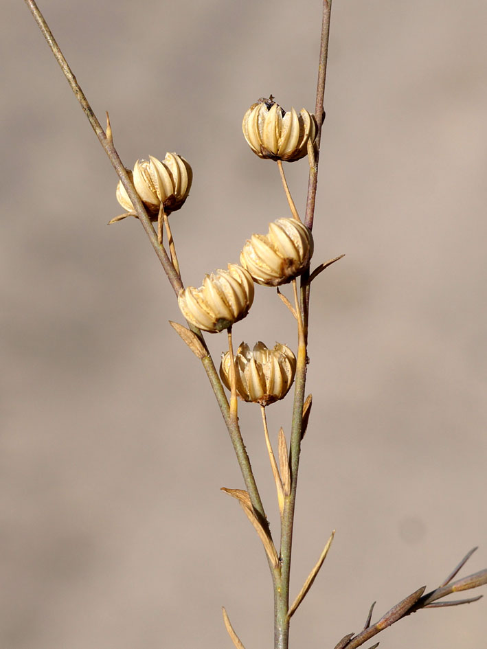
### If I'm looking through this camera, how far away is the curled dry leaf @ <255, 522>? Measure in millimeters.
79 millimeters or so.

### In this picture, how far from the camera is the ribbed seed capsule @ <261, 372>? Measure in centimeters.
I'd say 8.1 centimeters.

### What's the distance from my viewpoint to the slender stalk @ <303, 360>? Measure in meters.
The slender stalk @ <303, 360> sits about 0.079 meters away.

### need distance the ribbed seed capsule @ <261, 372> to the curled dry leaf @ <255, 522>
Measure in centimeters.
Looks like 1.2 centimeters.

